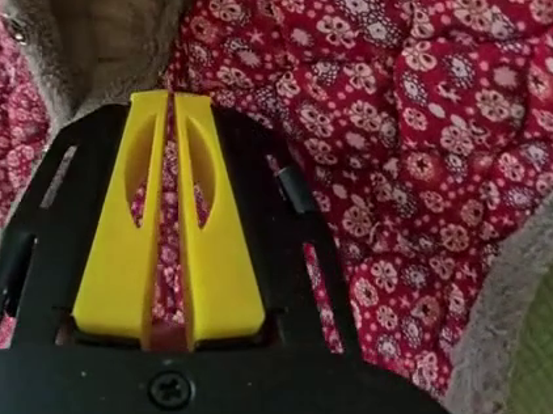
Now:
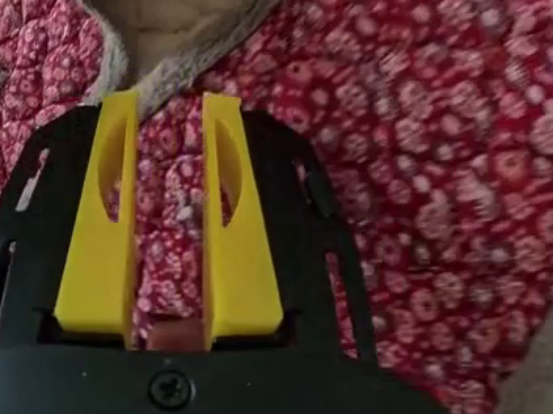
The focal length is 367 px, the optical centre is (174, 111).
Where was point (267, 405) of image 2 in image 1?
on the gripper
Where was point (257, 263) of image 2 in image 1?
moved
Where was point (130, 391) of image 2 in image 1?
on the gripper
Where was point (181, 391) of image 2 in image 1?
on the gripper
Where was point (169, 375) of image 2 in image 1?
on the gripper
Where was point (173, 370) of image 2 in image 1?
on the gripper
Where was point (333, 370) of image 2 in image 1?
on the gripper
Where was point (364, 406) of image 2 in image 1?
on the gripper
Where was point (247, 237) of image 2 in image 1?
moved
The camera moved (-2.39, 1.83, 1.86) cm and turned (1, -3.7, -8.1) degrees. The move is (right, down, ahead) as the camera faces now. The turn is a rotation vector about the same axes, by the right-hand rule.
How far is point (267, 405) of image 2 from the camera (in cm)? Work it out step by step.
In image 1: it moves with the camera, so can't triangulate
Depth by eye ~ 4.2 cm
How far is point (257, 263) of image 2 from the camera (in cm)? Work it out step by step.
In image 1: it moved, so can't triangulate
Depth by eye ~ 6.9 cm
